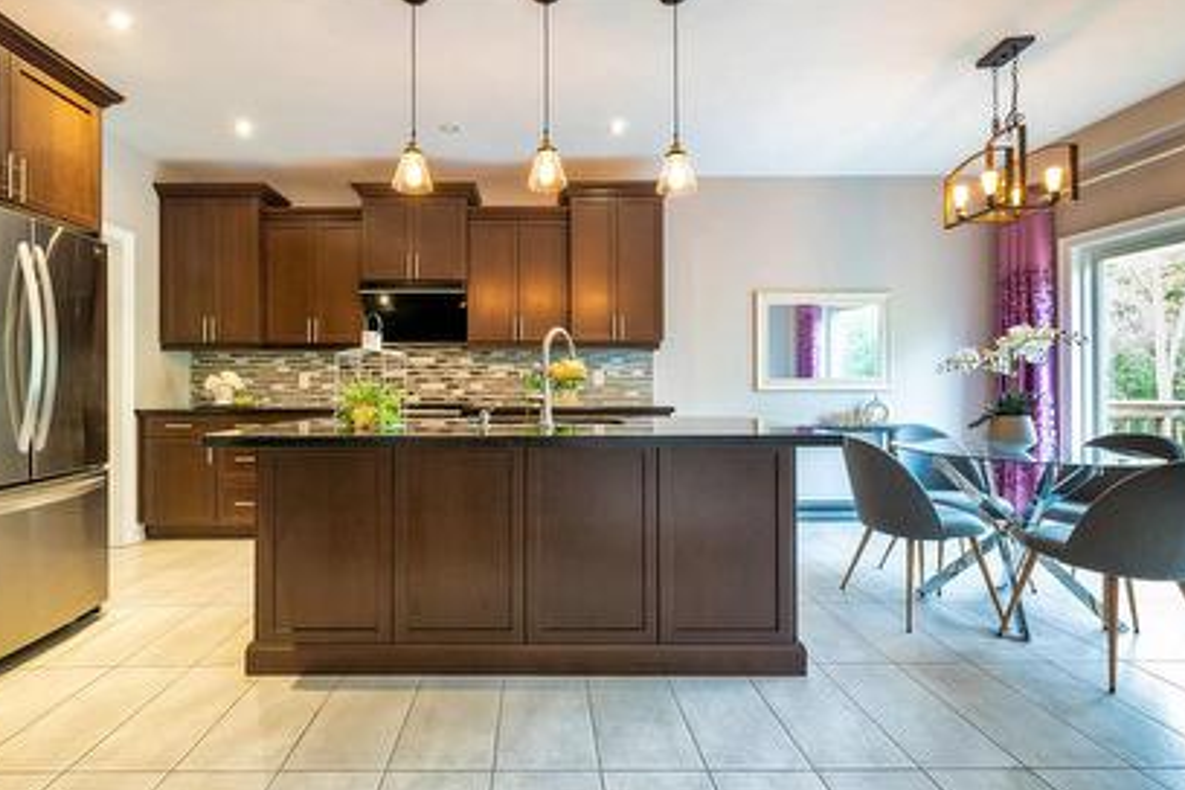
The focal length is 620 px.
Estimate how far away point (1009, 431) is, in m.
3.072
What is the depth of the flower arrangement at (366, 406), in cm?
264.6
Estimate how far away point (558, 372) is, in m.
2.727
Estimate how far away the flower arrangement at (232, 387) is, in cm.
482.0
